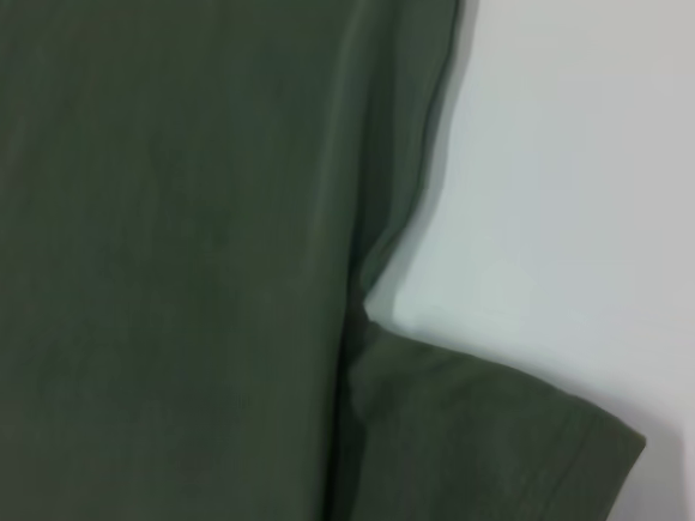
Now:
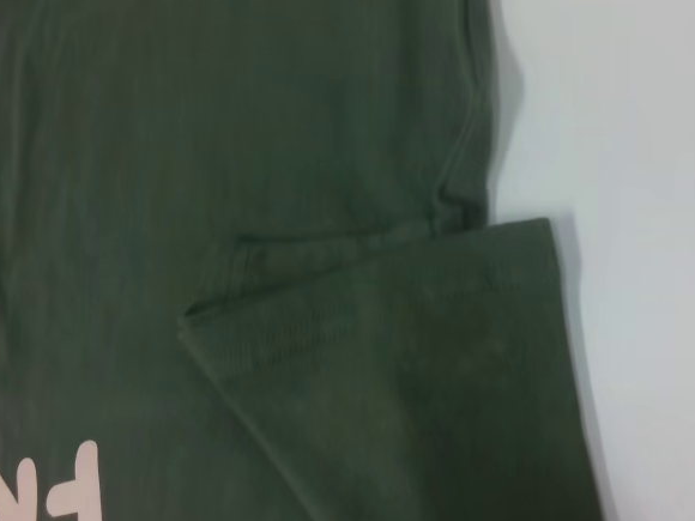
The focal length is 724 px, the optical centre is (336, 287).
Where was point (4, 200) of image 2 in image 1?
out of view
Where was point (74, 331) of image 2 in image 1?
out of view
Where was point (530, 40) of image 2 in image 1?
[536, 136]
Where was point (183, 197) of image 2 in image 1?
[129, 203]
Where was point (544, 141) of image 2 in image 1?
[536, 240]
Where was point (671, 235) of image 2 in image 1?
[651, 362]
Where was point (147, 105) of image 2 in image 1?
[104, 95]
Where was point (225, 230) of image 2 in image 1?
[173, 251]
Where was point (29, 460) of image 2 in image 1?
out of view
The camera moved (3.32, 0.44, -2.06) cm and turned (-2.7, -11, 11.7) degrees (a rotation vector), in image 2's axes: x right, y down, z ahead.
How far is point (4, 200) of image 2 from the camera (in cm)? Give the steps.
Same point in image 1: out of view, so can't triangulate
Depth by eye ≈ 36.4 cm
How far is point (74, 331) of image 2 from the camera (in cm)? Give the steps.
Same point in image 1: out of view, so can't triangulate
Depth by eye ≈ 31.5 cm
